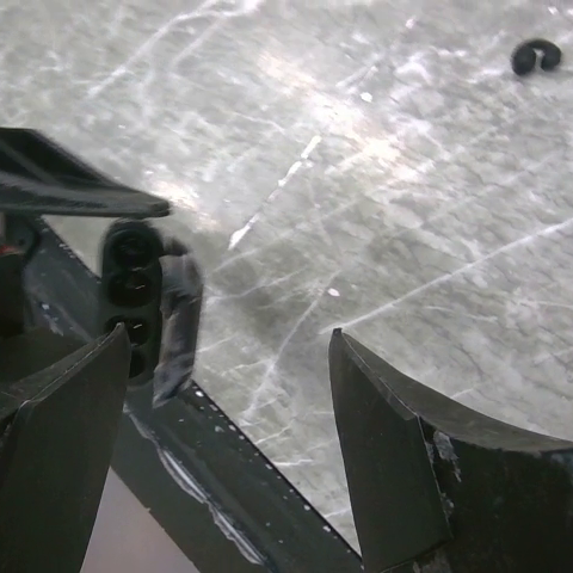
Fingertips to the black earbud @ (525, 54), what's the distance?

Close to 28.4 cm.

